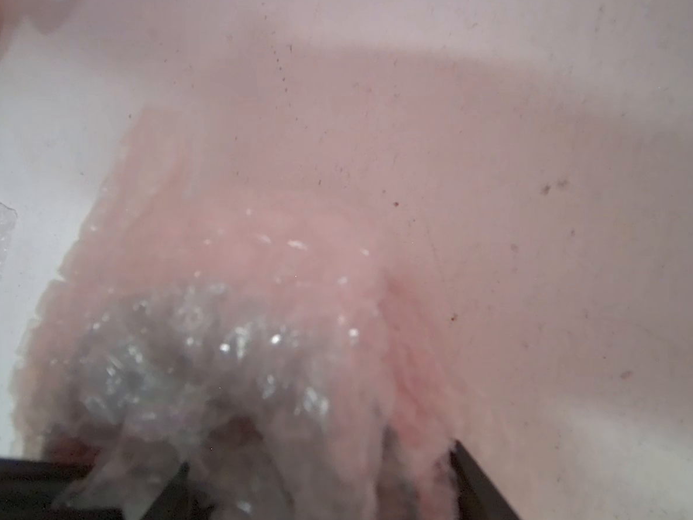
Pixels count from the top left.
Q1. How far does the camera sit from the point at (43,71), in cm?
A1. 21.6 cm.

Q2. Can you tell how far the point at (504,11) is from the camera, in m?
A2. 0.148 m.

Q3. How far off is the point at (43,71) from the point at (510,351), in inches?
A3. 10.9 in.

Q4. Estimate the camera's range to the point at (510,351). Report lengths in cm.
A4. 14.6 cm.

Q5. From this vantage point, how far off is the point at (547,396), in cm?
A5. 14.2 cm.

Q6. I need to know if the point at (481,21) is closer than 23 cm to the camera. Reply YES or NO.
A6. YES.

